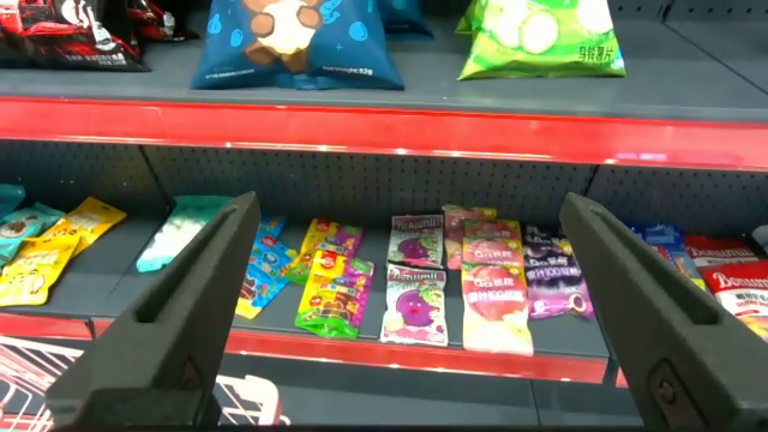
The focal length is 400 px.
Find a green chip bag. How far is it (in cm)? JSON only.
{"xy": [543, 37], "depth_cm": 38.7}
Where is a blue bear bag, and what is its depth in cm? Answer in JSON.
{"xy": [292, 43], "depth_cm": 35.9}
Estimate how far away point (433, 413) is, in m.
0.940
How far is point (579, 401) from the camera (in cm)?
95.7
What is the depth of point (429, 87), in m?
0.399
